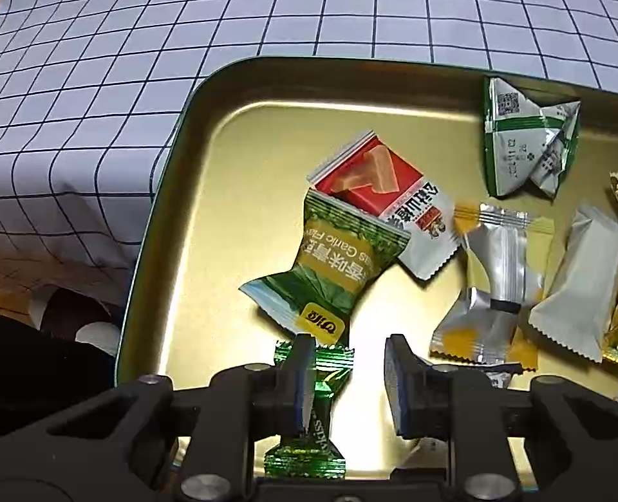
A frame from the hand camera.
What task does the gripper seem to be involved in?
It seems to be picking up small wrapped snacks.
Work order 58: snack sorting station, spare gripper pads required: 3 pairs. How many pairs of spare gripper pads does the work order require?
The work order requires 3 pairs of spare gripper pads.
Is the camera more than 0.17 m away from the surface at x=556, y=55?
Yes.
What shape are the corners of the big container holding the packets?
Rounded
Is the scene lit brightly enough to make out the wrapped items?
Yes, it is well lit
Estimate the distance between the camera and the gold metal tray at x=217, y=213.
0.245 m.
